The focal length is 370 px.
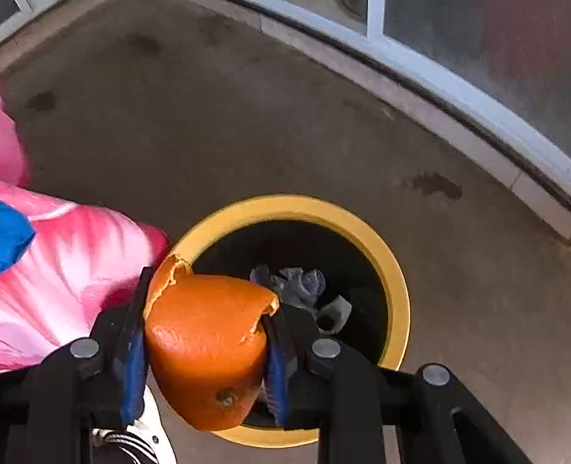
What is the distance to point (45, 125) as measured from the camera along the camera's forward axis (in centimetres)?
89.6

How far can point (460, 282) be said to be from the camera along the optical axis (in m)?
0.641

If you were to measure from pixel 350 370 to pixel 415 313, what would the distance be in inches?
23.61

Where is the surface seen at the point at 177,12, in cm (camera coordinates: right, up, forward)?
(-34.8, 75.7, 109.1)

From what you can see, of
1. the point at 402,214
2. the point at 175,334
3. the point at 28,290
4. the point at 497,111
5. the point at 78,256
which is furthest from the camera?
the point at 402,214

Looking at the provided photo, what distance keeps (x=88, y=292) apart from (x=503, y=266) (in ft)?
2.294

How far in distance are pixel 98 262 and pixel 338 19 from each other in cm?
74.5

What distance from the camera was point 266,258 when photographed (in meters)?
0.511

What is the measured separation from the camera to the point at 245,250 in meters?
0.472

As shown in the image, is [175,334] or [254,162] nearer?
[175,334]

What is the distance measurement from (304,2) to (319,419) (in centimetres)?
95.9

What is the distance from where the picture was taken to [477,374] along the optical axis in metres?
0.565

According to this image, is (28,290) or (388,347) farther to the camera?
(388,347)

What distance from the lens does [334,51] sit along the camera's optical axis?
2.714 feet

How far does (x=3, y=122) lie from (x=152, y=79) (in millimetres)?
651

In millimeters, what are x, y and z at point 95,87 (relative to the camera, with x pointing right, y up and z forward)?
(-558, 428, 950)

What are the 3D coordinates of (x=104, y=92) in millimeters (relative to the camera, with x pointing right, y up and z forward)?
(-515, 402, 934)

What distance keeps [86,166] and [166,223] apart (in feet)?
0.972

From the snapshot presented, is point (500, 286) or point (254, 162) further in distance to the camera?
point (254, 162)

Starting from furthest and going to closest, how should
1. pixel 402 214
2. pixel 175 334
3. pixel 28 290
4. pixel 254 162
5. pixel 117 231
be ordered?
pixel 254 162 > pixel 402 214 > pixel 117 231 > pixel 28 290 > pixel 175 334

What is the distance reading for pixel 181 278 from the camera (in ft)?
0.314

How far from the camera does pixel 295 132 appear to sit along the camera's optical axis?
81.2cm

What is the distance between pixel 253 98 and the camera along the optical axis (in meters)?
0.868
